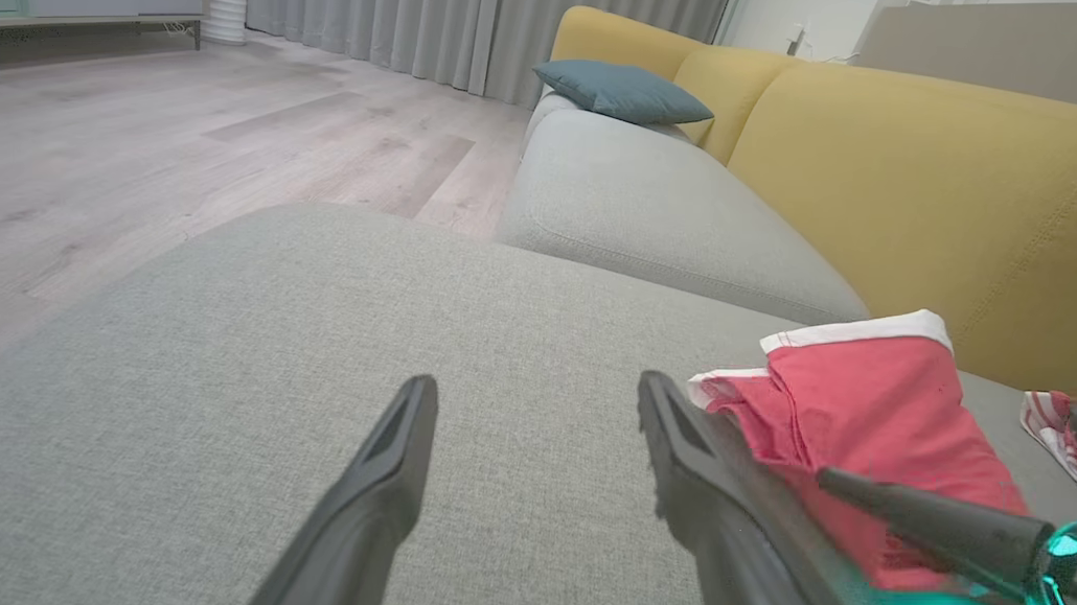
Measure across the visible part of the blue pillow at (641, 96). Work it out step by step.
Actual size ≈ 65.3 cm
Edge pixels: (535, 66), (712, 117)
Size in the image = sqrt((712 - 535)^2 + (117 - 66)^2) = 184 px
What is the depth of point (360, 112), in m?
2.28
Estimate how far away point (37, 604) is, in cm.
16.1
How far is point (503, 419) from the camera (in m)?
0.28
